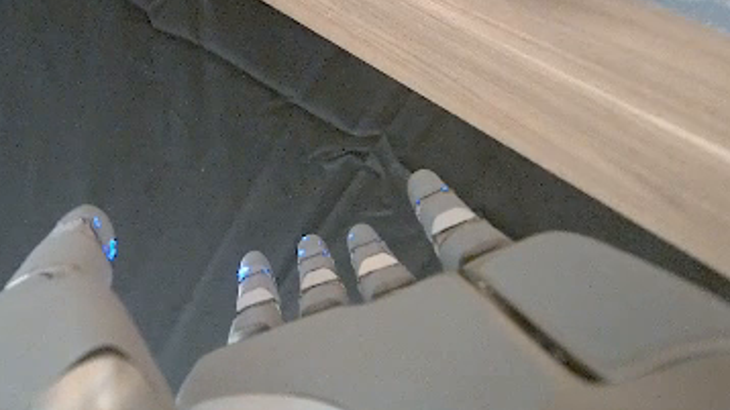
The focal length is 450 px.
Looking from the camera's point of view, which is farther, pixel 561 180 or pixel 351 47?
pixel 351 47

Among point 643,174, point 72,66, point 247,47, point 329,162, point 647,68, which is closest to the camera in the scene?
point 647,68

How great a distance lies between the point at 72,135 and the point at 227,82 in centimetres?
28.2

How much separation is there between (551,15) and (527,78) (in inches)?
3.07

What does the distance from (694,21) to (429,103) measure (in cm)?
29.2

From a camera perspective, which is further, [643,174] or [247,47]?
[247,47]

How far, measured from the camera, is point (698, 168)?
34.8 cm

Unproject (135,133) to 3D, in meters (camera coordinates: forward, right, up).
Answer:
(0.600, -0.333, 0.096)

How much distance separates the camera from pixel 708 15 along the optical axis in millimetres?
236

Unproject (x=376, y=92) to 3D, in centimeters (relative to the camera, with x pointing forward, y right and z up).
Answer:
(53.7, 0.7, 11.8)

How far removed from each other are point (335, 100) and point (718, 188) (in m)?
0.33

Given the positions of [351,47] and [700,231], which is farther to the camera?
[351,47]

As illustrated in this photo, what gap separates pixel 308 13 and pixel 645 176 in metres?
0.34

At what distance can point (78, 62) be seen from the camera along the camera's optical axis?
652 millimetres

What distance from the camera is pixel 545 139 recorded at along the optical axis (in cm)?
44.2

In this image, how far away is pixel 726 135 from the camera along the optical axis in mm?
301

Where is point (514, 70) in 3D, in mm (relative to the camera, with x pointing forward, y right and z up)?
(368, 102, 91)

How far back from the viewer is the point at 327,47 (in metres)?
0.56

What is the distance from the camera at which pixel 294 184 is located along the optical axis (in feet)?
1.75

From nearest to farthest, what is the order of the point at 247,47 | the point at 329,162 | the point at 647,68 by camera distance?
the point at 647,68 → the point at 329,162 → the point at 247,47

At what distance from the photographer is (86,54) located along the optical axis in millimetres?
651

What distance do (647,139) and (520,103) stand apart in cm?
9.0

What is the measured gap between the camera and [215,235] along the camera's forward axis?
1.773 ft
